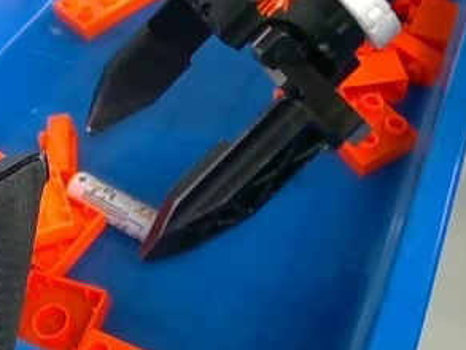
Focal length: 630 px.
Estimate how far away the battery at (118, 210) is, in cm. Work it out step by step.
Actual span: about 3.7 cm
Edges: (67, 184), (153, 228)
Apparent span = sqrt((153 - 67)^2 + (228 - 184)^2) = 97 px
Depth = focal length * actual span / apparent span = 630 * 3.7 / 97 = 24.0 cm
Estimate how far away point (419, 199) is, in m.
0.173
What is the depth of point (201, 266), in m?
0.220
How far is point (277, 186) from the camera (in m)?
0.205
